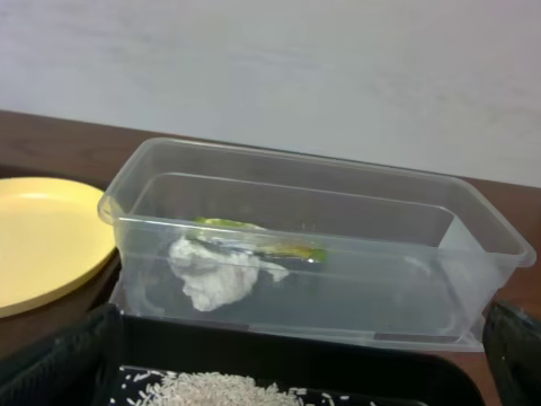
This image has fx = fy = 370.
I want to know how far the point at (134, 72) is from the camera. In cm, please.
56.5
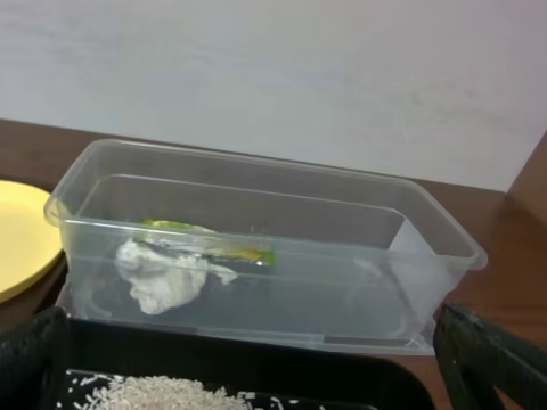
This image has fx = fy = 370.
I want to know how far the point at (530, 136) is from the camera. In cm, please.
65.6
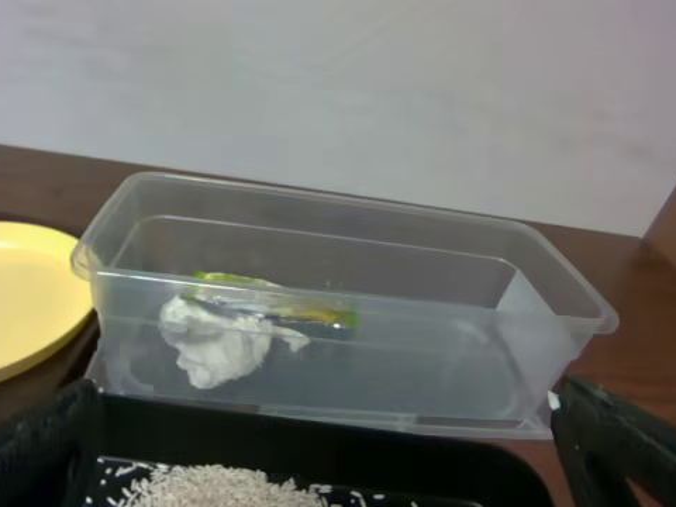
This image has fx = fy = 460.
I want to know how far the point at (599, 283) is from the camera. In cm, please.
54.1
